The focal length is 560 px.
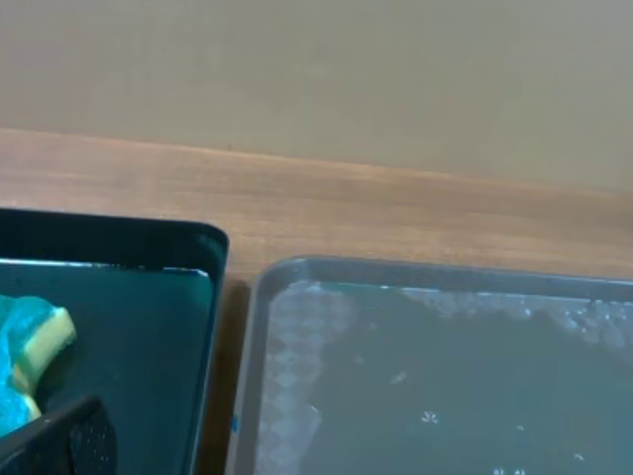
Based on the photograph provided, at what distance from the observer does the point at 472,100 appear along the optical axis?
580 mm

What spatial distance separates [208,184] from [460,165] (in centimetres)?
27.9

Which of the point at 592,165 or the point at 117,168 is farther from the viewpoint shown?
the point at 592,165

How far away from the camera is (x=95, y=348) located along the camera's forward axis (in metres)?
0.337

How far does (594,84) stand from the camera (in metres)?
0.572

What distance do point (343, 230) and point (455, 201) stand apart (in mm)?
145

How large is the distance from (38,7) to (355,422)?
1.521 ft

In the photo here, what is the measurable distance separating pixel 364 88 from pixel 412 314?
27.5 cm

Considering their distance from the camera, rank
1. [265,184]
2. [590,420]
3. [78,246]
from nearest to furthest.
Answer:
[590,420], [78,246], [265,184]

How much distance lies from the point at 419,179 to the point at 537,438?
0.344m

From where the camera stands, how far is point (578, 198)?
61.4cm

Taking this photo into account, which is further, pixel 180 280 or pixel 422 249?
pixel 422 249

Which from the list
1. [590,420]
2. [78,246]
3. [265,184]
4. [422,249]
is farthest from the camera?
[265,184]

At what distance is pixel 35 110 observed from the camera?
581 mm

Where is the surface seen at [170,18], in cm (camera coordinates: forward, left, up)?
(53.4, 13.3, 20.4)

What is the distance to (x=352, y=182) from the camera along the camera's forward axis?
0.573 meters

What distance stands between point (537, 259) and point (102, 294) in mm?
354

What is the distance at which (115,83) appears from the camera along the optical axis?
567 mm

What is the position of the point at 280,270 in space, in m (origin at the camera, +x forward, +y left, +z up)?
(0.410, 0.025, -0.023)

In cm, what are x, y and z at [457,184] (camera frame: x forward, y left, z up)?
(60.5, -15.7, 5.9)

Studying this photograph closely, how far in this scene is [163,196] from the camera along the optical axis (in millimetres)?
508

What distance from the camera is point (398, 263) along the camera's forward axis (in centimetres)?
42.7
